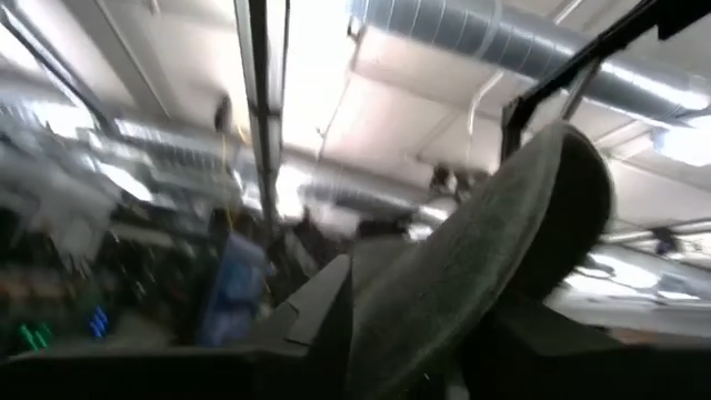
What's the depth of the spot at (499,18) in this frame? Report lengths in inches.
about 72 inches
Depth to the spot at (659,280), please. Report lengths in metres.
about 4.59 metres
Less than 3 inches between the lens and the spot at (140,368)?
yes
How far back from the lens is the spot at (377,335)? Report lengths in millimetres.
about 85 millimetres
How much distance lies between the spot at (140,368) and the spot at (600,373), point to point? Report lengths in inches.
about 2 inches
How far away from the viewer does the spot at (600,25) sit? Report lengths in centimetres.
about 218 centimetres
